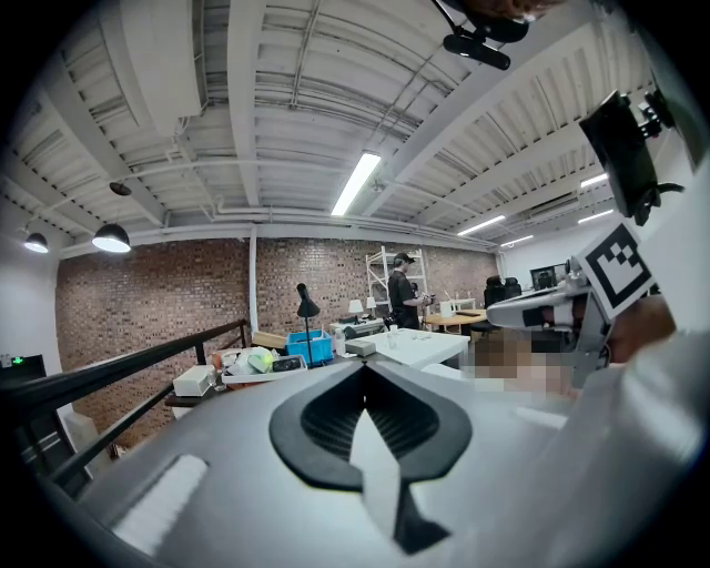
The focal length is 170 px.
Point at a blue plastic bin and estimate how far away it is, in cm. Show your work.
Position in the image: (322, 346)
Edges: (286, 347), (331, 347)
Size in the image = 331 - 286 = 45 px
Physical size ≈ 28.6 cm
Depth = focal length · physical size / size in the image = 170 · 28.6 / 45 = 108.0 cm
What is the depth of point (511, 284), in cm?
261.1
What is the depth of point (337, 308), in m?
3.022
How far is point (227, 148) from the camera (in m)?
1.347
